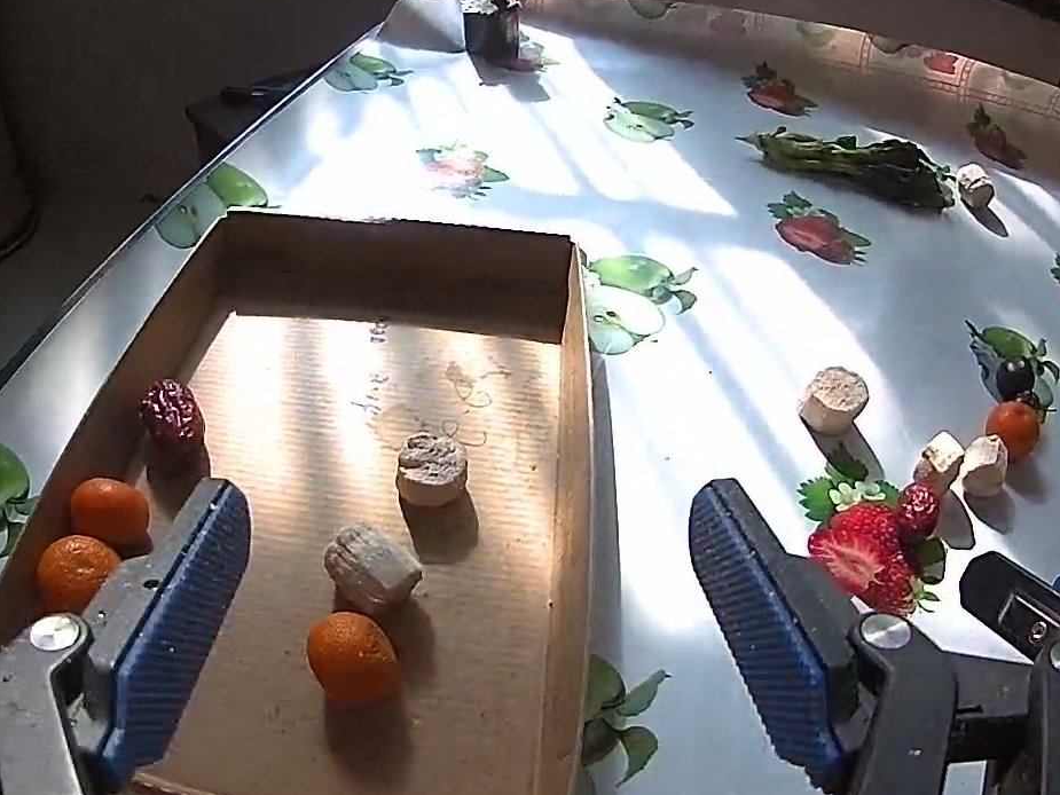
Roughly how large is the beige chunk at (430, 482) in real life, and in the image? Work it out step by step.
Actual size ≈ 2.9 cm
Opposite edges: (427, 507), (436, 436)
Size in the image = √((436 − 427)² + (507 − 436)²) = 72 px
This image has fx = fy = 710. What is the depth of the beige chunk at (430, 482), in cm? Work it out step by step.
Depth = focal length × actual size ÷ size in the image = 710 × 2.9 ÷ 72 = 28.6 cm
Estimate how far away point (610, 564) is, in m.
0.262
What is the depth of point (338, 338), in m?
0.357
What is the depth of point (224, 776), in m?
0.187
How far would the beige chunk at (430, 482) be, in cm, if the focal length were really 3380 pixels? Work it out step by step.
Depth = focal length × actual size ÷ size in the image = 3380 × 2.9 ÷ 72 = 136.1 cm
